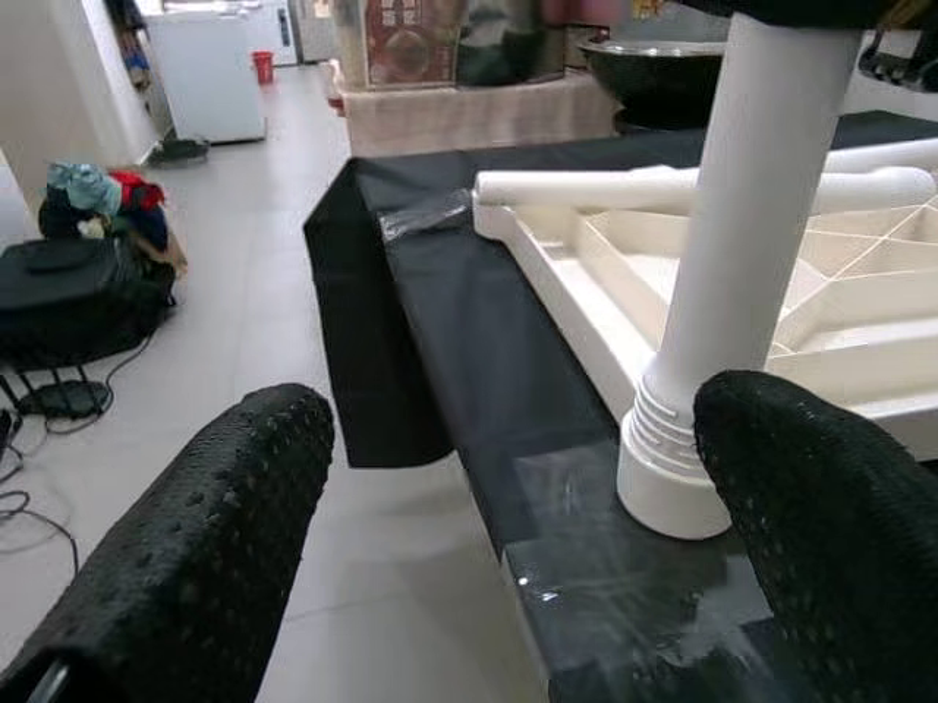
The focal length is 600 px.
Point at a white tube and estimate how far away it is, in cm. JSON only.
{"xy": [786, 76], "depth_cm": 15.6}
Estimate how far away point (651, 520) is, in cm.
23.6
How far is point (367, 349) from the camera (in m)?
0.802
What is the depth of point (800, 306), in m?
0.333
